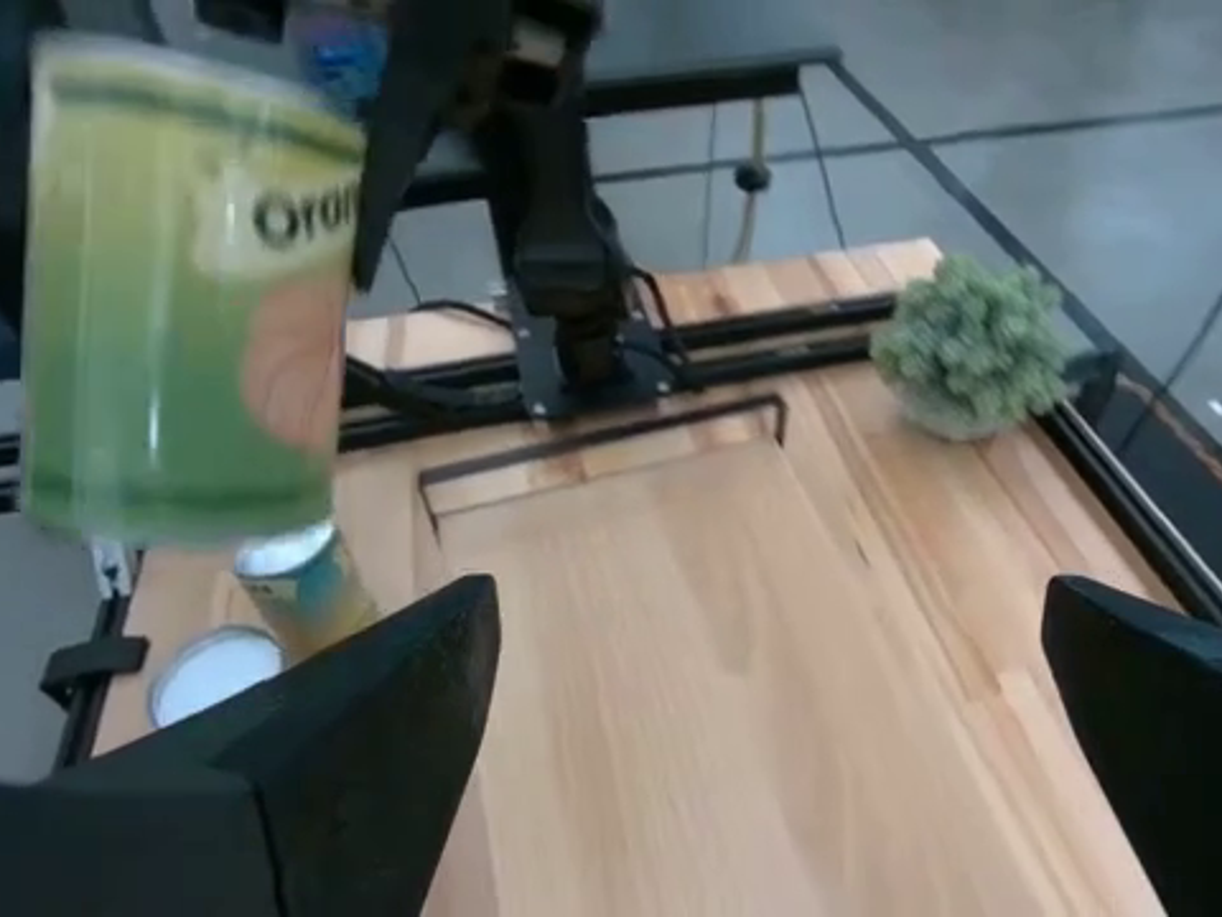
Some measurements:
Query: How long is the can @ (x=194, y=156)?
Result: Lengthwise, the can @ (x=194, y=156) comes in at around 0.098 metres.
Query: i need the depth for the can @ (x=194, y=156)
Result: The camera sees the can @ (x=194, y=156) at a depth of 0.162 metres.
